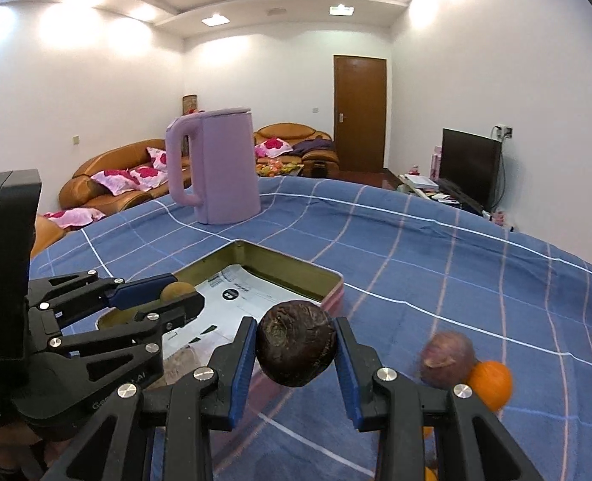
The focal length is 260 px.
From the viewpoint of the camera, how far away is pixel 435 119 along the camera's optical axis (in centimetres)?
221.1

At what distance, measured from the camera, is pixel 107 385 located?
7.5 cm

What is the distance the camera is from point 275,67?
11.860 ft

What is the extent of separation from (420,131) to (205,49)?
376.3cm

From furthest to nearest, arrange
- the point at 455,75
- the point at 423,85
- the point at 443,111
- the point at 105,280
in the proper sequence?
the point at 423,85 → the point at 443,111 → the point at 455,75 → the point at 105,280

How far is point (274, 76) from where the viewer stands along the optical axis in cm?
368.6

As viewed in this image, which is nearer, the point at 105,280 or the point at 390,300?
the point at 105,280

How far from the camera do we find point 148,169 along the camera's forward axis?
2.37 meters

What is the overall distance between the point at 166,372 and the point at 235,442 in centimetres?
9.0

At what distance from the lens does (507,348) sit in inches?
7.42

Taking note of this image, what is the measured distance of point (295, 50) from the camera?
3461 millimetres

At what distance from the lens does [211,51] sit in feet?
11.46

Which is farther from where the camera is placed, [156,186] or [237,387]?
[156,186]

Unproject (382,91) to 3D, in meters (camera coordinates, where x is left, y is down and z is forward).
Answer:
(-1.438, -2.516, 3.678)

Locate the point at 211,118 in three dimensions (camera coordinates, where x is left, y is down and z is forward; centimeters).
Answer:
(14.2, -21.0, 39.5)

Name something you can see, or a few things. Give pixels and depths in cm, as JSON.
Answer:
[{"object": "dark fruit", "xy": [296, 348], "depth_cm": 9.8}]

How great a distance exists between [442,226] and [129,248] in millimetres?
520

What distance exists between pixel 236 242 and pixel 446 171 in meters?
2.00
